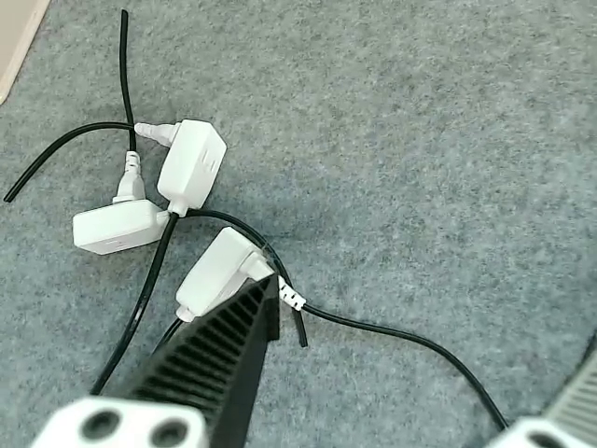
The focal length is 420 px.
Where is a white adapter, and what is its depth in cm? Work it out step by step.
Pixel: (198, 148)
Edge pixels: (175, 124), (205, 201)
Apparent size = √((205 - 175)² + (201 - 124)²) = 83 px
Real size ≈ 4.9 cm
Depth = focal length × real size / apparent size = 420 × 4.9 / 83 = 24.8 cm
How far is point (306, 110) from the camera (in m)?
0.265
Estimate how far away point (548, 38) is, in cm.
24.0
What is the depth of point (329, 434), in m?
0.216
